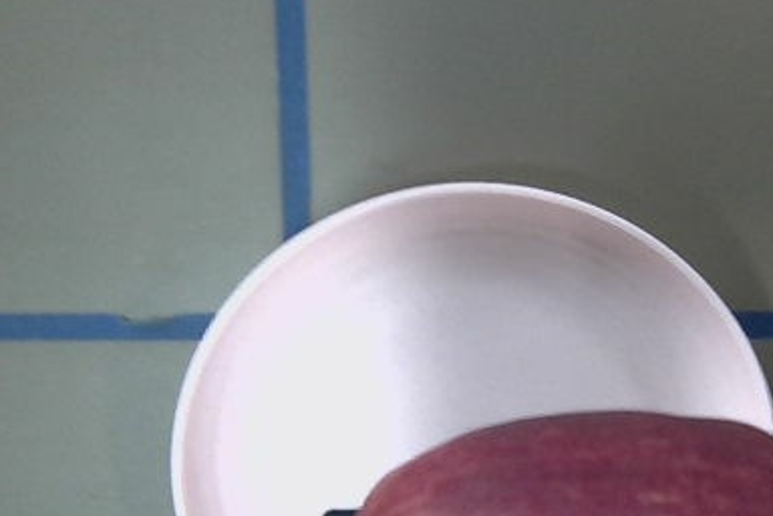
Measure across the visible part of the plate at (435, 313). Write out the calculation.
Actual span ~ 17.6 cm
Edges: (171, 453), (695, 273)
Apparent span = sqrt((695 - 171)**2 + (453 - 273)**2) = 554 px
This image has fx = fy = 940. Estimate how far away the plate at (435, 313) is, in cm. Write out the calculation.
Distance = focal length * actual span / apparent span = 940 * 17.6 / 554 = 29.9 cm
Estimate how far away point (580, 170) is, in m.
0.309
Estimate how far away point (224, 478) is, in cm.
31.9
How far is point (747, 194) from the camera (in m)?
0.309
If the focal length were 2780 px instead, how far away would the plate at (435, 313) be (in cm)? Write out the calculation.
Distance = focal length * actual span / apparent span = 2780 * 17.6 / 554 = 88.3 cm
